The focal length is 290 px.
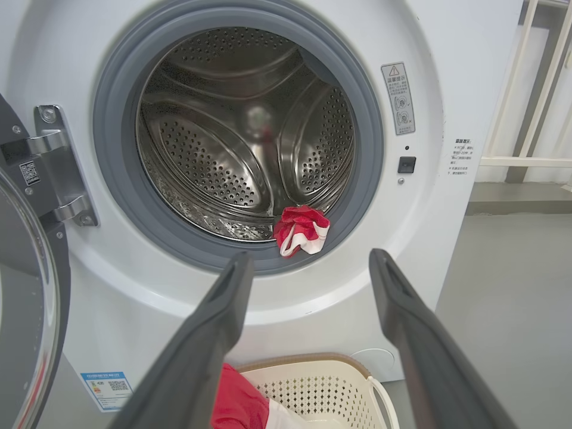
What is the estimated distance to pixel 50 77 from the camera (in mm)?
286

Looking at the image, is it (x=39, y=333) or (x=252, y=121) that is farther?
(x=252, y=121)

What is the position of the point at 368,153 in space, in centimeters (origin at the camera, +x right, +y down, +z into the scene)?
(10.0, -7.3, 33.9)

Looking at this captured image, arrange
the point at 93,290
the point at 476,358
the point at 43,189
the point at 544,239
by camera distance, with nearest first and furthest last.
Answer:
the point at 43,189 < the point at 93,290 < the point at 476,358 < the point at 544,239

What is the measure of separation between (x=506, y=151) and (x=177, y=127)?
1.443 metres

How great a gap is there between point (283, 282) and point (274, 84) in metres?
0.400

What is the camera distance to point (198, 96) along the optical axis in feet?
2.040

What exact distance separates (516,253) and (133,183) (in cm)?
112.3

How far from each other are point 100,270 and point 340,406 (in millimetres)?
434

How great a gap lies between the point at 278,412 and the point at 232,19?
55.5 cm

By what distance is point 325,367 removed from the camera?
18.74 inches

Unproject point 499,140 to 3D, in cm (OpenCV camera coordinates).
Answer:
(100.4, -35.0, 123.9)

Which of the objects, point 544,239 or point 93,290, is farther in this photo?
point 544,239

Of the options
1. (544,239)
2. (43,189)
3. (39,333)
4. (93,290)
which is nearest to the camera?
(39,333)

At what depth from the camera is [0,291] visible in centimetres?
23.1

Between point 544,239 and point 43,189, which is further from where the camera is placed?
point 544,239

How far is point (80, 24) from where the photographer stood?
268mm

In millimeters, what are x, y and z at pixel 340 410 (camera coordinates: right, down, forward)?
(95, 341, 499)

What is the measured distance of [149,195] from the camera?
1.265 ft

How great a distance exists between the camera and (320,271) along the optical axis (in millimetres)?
424

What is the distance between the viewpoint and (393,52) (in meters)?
0.288

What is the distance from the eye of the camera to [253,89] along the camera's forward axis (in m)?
0.608

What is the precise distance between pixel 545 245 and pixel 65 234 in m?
1.310
